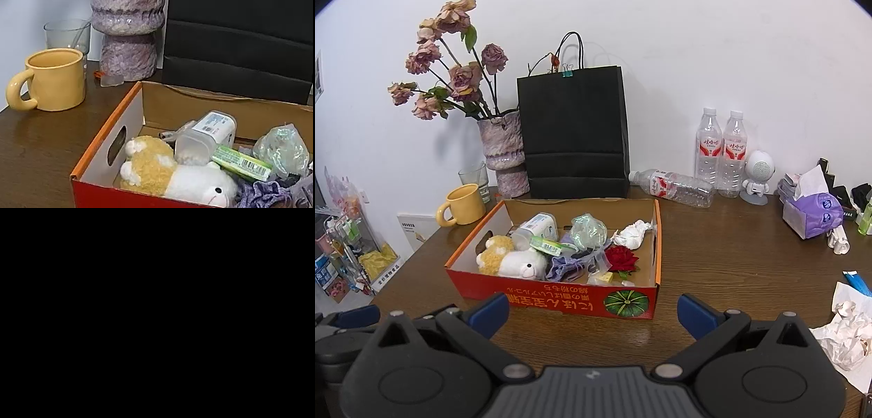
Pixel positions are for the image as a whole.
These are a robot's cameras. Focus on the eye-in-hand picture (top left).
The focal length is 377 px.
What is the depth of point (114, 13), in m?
0.60
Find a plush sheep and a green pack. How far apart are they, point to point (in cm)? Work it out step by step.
Plush sheep: pixel (196, 182), depth ≈ 37.0 cm
Green pack: pixel (241, 164), depth ≈ 38.0 cm
Gap across the image ≈ 5.1 cm
Depth gap = 38.0 − 37.0 = 1.0 cm
Distance = √(gap across the image² + depth gap²) = √(5.1² + 1.0²) = 5.2 cm
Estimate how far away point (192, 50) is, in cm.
60.6
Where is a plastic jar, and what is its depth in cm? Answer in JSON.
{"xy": [206, 137], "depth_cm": 40.6}
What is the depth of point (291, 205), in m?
0.39
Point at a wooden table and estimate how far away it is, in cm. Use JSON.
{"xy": [5, 174], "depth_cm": 44.7}
